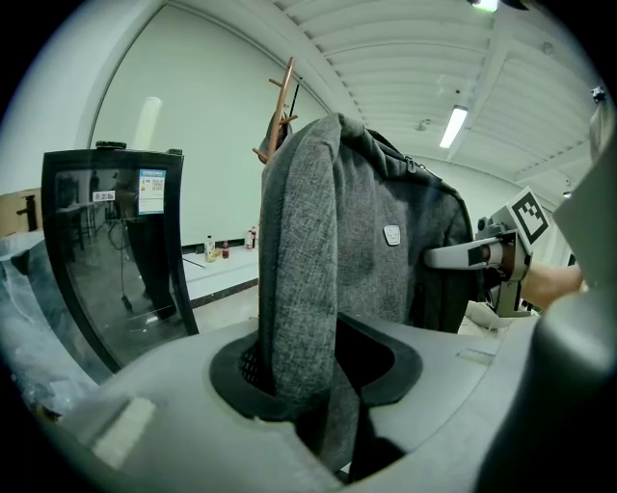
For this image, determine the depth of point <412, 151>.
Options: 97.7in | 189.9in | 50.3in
97.7in
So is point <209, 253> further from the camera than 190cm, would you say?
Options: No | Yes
No
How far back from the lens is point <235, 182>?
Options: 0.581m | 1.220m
1.220m
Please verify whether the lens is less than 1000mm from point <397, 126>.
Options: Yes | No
No
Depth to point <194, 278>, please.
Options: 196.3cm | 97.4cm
97.4cm
